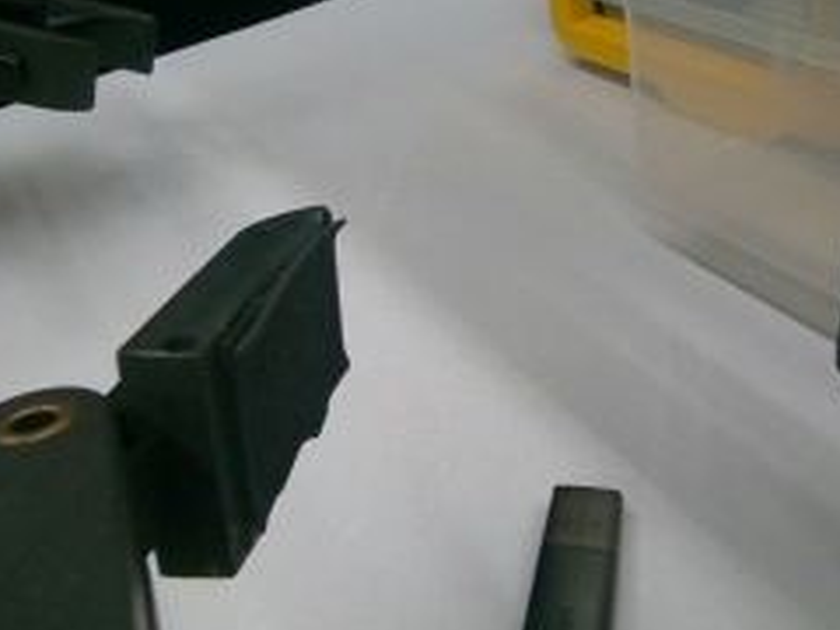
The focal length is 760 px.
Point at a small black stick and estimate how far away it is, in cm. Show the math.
Location: (572, 568)
Endpoints: (536, 569), (617, 577)
Span in pixels = √((617 - 536)² + (577 - 569)²) = 81 px
Actual span ≈ 1.6 cm
Depth = focal length · actual span / span in pixels = 760 · 1.6 / 81 = 15.0 cm
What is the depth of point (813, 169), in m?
0.173
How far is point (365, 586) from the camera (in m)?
0.164
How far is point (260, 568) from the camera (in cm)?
17.0
